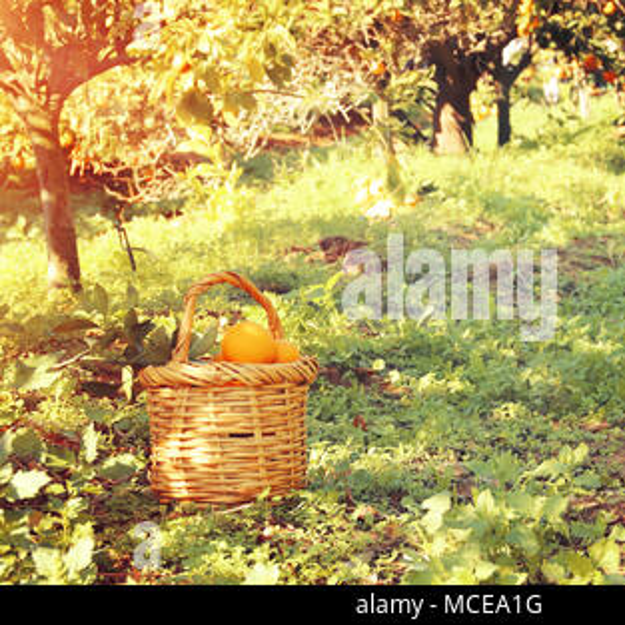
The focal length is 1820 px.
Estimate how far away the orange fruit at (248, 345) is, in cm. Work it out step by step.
Edge pixels: (221, 342), (276, 342)
True size: about 19.4 cm
Size in pixels = 276 - 221 = 55 px
Distance from the camera = focal length * true size / size in pixels = 1820 * 19.4 / 55 = 642.0 cm
